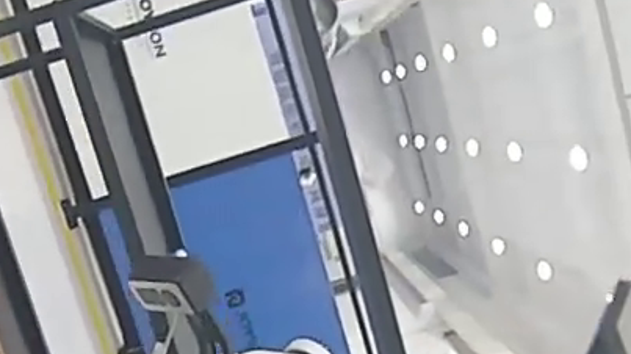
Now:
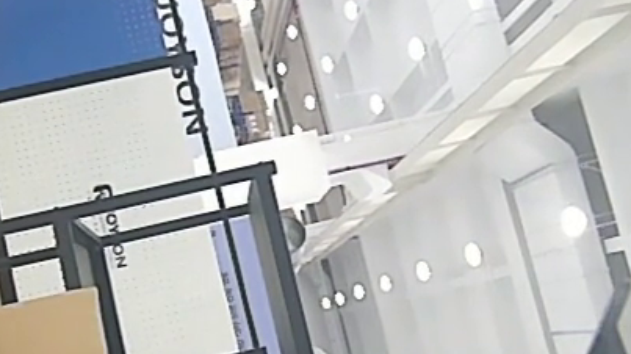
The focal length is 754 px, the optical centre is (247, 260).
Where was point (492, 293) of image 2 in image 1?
[562, 58]
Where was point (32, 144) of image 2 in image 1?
out of view
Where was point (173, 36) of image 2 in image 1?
out of view
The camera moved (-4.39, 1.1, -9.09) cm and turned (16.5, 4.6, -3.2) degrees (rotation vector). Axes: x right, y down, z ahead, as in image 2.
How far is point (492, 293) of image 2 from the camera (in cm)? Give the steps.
Match in image 1: (562, 58)
Lens distortion: small
Without the rotation = (562, 58) rotated by (-16.5, -4.6, 3.2) degrees = (489, 297)
Parallax in y = 297 − 293 = 4 px, too small to triangulate
Depth ≈ 627.2 cm
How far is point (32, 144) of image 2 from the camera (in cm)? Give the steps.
Match in image 1: out of view, so can't triangulate
Depth ≈ 333.2 cm
